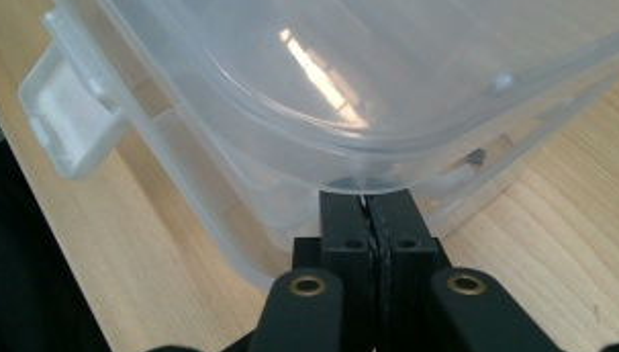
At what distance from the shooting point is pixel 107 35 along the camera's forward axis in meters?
0.20

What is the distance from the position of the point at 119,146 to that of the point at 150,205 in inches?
2.01

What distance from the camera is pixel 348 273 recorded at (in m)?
0.08

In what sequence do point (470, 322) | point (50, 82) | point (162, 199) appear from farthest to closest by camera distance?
point (162, 199)
point (50, 82)
point (470, 322)

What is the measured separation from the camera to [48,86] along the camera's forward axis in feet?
0.76

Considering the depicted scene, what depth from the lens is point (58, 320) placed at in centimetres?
26.5

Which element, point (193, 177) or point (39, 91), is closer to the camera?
point (193, 177)

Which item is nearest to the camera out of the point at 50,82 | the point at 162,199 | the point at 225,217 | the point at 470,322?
the point at 470,322

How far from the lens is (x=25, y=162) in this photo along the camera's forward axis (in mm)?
296

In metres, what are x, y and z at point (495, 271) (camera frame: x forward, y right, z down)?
(0.243, 0.104, 0.053)

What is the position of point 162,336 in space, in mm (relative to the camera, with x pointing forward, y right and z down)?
(241, -79, 87)

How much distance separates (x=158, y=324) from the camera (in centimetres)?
24.4

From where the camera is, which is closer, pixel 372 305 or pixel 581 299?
pixel 372 305

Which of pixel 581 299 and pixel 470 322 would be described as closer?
pixel 470 322

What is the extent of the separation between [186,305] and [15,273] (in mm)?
111

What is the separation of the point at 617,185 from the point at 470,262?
0.11 metres

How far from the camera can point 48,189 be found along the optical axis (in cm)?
28.7

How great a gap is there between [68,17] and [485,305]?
0.22m

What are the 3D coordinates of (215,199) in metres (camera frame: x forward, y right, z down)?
(0.166, -0.035, 0.009)

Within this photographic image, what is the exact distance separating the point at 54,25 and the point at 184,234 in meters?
0.13

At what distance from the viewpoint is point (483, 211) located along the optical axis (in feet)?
0.85

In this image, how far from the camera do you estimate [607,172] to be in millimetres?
264
